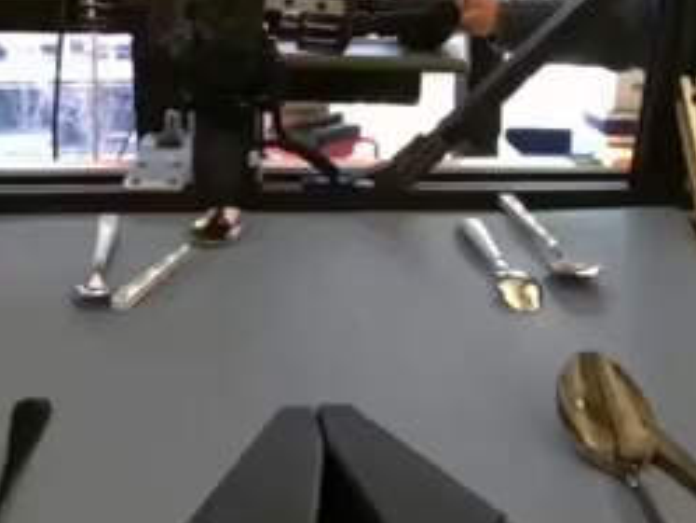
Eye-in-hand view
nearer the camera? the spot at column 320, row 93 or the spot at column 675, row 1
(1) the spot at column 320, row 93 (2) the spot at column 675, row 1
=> 2
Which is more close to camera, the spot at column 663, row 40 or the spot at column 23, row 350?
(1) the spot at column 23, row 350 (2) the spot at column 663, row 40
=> 1
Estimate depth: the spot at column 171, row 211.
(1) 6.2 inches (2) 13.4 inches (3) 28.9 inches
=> 3
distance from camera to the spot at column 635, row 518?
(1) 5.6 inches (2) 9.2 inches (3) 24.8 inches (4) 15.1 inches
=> 4
